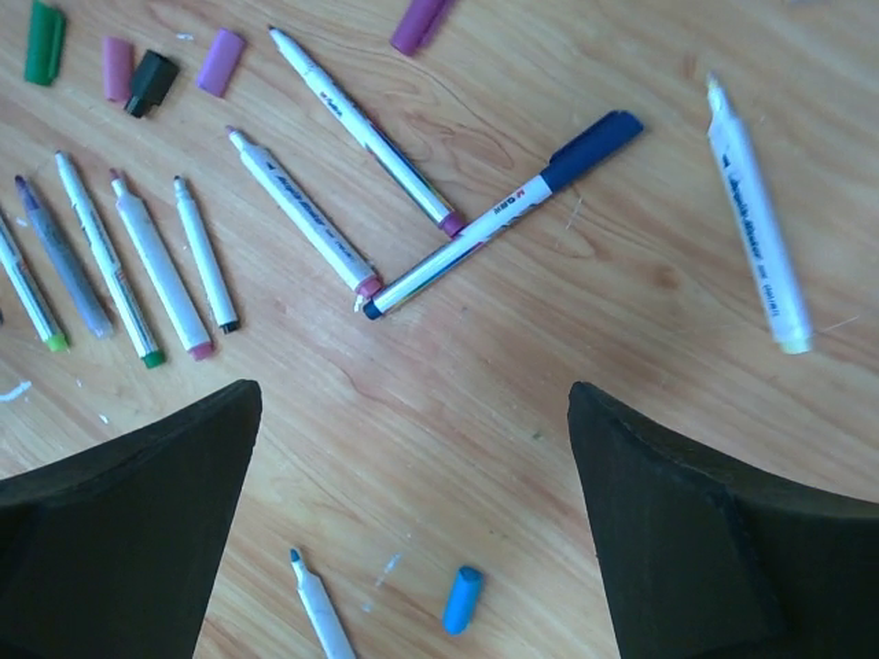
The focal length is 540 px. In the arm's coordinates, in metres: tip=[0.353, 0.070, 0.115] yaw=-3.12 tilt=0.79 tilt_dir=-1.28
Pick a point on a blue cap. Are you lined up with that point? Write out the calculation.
Blue cap: at (469, 580)
Where the gripper would land if lowered vertically: (478, 344)
Gap right in the picture ≈ -0.003 m
Gap up in the picture ≈ -0.115 m
Picture right, in the arm's axes = (cos(yaw), sin(yaw)) = (cos(-3.12), sin(-3.12)) = (-1.000, -0.022)
Picture up, in the arm's axes = (-sin(yaw), cos(yaw)) = (0.022, -1.000)
Move = gap right · picture right + gap up · picture up = -0.003 · (-1.000, -0.022) + (-0.115) · (0.022, -1.000) = (0.000, 0.115) m
Goal = tip + move = (0.353, 0.070) + (0.000, 0.115) = (0.353, 0.185) m
Length of the move = √(0.000² + 0.115²) = 0.115 m
Lined up (within 0.02 m)? 0.115 ≥ 0.02, so no
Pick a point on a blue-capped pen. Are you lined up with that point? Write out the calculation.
Blue-capped pen: at (618, 126)
Where the gripper would land if lowered vertically: (478, 344)
Gap right in the picture ≈ 0.057 m
Gap up in the picture ≈ 0.090 m
Picture right, in the arm's axes = (cos(yaw), sin(yaw)) = (cos(-3.12), sin(-3.12)) = (-1.000, -0.022)
Picture up, in the arm's axes = (-sin(yaw), cos(yaw)) = (0.022, -1.000)
Move = gap right · picture right + gap up · picture up = 0.057 · (-1.000, -0.022) + 0.090 · (0.022, -1.000) = (-0.055, -0.091) m
Goal = tip + move = (0.353, 0.070) + (-0.055, -0.091) = (0.298, -0.021) m
Length of the move = √((-0.055)² + (-0.091)²) = 0.106 m
Lined up (within 0.02 m)? 0.106 ≥ 0.02, so no
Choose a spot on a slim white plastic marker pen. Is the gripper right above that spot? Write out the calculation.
Slim white plastic marker pen: at (786, 309)
Where the gripper would land if lowered vertically: (478, 344)
Gap right in the picture ≈ 0.121 m
Gap up in the picture ≈ 0.019 m
Picture right, in the arm's axes = (cos(yaw), sin(yaw)) = (cos(-3.12), sin(-3.12)) = (-1.000, -0.022)
Picture up, in the arm's axes = (-sin(yaw), cos(yaw)) = (0.022, -1.000)
Move = gap right · picture right + gap up · picture up = 0.121 · (-1.000, -0.022) + 0.019 · (0.022, -1.000) = (-0.121, -0.022) m
Goal = tip + move = (0.353, 0.070) + (-0.121, -0.022) = (0.232, 0.048) m
Length of the move = √((-0.121)² + (-0.022)²) = 0.123 m
Lined up (within 0.02 m)? 0.123 ≥ 0.02, so no
